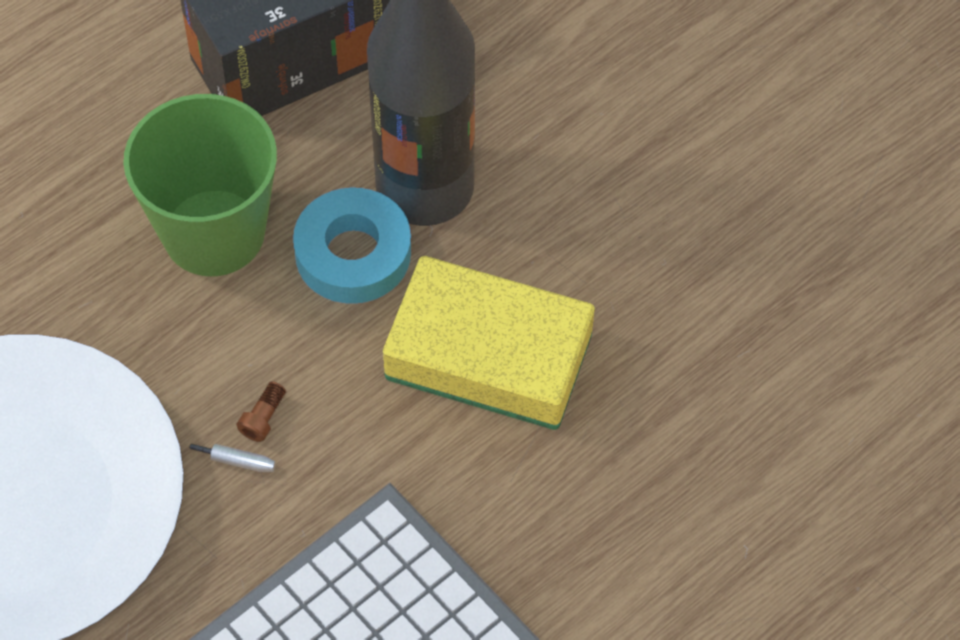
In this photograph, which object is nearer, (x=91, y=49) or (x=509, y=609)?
(x=509, y=609)

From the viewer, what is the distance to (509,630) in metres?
1.234

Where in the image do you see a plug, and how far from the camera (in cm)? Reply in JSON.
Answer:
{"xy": [237, 457], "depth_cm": 129.2}

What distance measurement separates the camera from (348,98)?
142.4cm

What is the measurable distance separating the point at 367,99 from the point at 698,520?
0.343 m

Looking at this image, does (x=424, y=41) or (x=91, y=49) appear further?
(x=91, y=49)

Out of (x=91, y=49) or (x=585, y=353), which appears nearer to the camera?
(x=585, y=353)

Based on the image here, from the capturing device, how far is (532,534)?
50.40 inches

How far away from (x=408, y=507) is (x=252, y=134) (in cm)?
23.8

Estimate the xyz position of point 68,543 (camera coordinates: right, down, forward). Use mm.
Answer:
(-228, 124, 1272)

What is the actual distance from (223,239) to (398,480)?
170mm

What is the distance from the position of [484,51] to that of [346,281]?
197 mm

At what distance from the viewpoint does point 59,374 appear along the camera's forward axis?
131.1 cm

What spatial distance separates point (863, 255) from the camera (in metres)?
1.371

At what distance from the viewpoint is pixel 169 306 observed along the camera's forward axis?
1.351m

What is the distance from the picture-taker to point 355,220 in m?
1.367

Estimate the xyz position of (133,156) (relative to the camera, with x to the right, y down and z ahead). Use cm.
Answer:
(-19.8, -9.3, 131.2)

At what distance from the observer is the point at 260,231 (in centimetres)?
134.4
